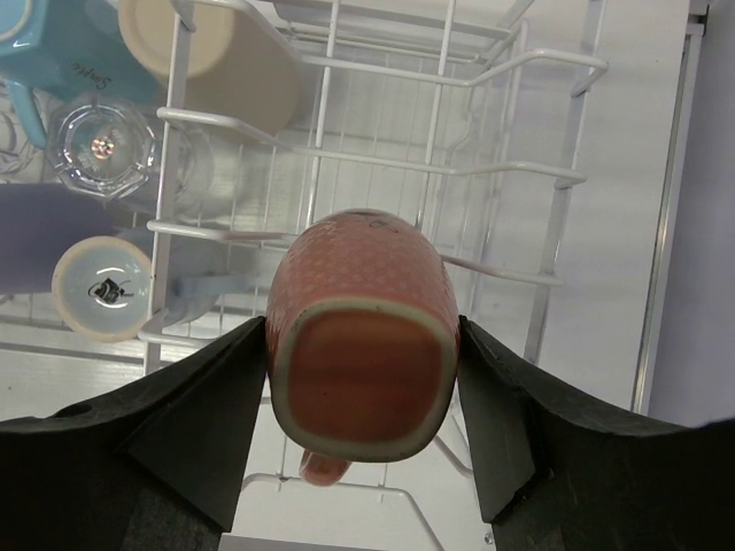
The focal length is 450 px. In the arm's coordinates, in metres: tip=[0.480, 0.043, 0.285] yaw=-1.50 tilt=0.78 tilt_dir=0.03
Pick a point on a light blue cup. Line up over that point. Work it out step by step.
Light blue cup: pixel (62, 46)
Going straight down, the gripper lands at: (360, 328)
Offset right in the picture ≈ -0.171 m
Offset up in the picture ≈ 0.138 m
Picture right, in the arm's axes = (cos(yaw), sin(yaw)) = (cos(-1.50), sin(-1.50)) = (0.071, -0.997)
Picture up, in the arm's axes = (-sin(yaw), cos(yaw)) = (0.997, 0.071)
Move = offset right * picture right + offset up * picture up = -0.171 * (0.071, -0.997) + 0.138 * (0.997, 0.071) = (0.125, 0.180) m
Goal = tip + move = (0.480, 0.043) + (0.125, 0.180) = (0.605, 0.223) m
Length of the move = sqrt(0.125^2 + 0.180^2) = 0.219 m
Already lined up (within 0.02 m)? 0.219 >= 0.02, so no
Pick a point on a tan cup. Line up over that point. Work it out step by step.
Tan cup: pixel (244, 75)
Going straight down, the gripper lands at: (360, 328)
Offset right in the picture ≈ -0.068 m
Offset up in the picture ≈ 0.122 m
Picture right, in the arm's axes = (cos(yaw), sin(yaw)) = (cos(-1.50), sin(-1.50)) = (0.071, -0.997)
Picture up, in the arm's axes = (-sin(yaw), cos(yaw)) = (0.997, 0.071)
Move = offset right * picture right + offset up * picture up = -0.068 * (0.071, -0.997) + 0.122 * (0.997, 0.071) = (0.117, 0.076) m
Goal = tip + move = (0.480, 0.043) + (0.117, 0.076) = (0.597, 0.119) m
Length of the move = sqrt(0.117^2 + 0.076^2) = 0.140 m
Already lined up (within 0.02 m)? 0.140 >= 0.02, so no
